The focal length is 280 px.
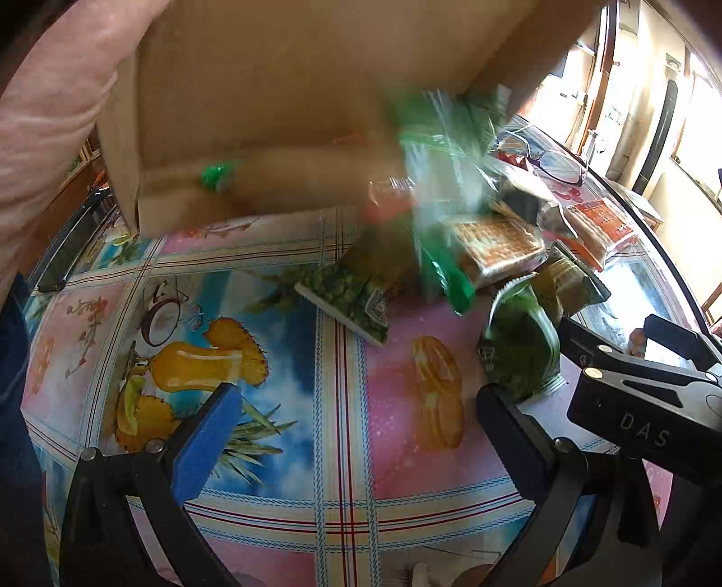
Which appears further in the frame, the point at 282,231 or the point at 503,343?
the point at 282,231

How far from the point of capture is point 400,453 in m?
0.098

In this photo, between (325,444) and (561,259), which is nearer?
(325,444)

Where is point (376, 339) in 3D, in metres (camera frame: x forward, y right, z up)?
(0.126, 0.008, -0.016)

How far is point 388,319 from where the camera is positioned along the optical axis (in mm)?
136

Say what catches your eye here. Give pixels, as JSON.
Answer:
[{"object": "cardboard box", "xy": [280, 90]}, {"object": "green snack packets", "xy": [433, 149]}]

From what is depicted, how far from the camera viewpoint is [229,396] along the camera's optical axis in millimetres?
91

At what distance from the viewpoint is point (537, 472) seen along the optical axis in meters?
0.053

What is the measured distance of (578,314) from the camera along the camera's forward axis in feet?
0.453

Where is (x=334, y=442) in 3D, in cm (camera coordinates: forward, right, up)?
(10.1, -1.0, -5.5)

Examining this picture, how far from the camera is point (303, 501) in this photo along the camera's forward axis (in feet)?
0.282

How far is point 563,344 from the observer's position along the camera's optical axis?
0.362 ft

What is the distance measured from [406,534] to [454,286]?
104 mm

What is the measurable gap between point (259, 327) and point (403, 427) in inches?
3.30

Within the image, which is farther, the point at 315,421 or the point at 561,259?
the point at 561,259

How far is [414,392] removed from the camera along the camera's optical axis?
0.374 feet

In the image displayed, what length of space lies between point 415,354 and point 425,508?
69mm

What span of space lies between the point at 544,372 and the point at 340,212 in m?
0.161
